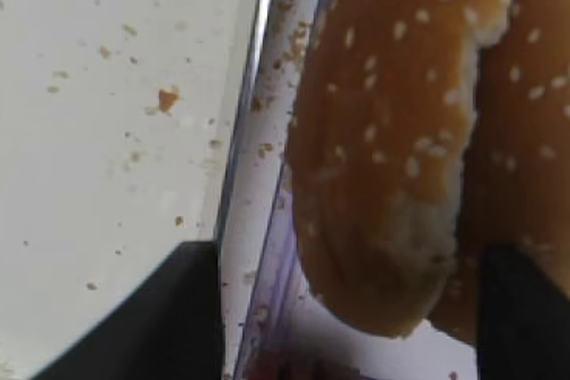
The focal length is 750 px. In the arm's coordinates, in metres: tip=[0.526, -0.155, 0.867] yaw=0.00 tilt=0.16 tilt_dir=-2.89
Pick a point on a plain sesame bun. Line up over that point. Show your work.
Plain sesame bun: pixel (383, 121)
Going straight down, the gripper lands at: (355, 283)
Gap right in the picture ≈ 0.003 m
Gap up in the picture ≈ 0.027 m
Picture right, in the arm's axes = (cos(yaw), sin(yaw)) = (cos(0.00), sin(0.00)) = (1.000, 0.000)
Picture up, in the arm's axes = (-sin(yaw), cos(yaw)) = (0.000, 1.000)
Move = gap right · picture right + gap up · picture up = 0.003 · (1.000, 0.000) + 0.027 · (0.000, 1.000) = (0.003, 0.027) m
Target = tip + move = (0.526, -0.155) + (0.003, 0.027) = (0.529, -0.128) m
Length of the move = √(0.003² + 0.027²) = 0.027 m
Lined up before moving (within 0.02 m)? 0.027 ≥ 0.02, so no
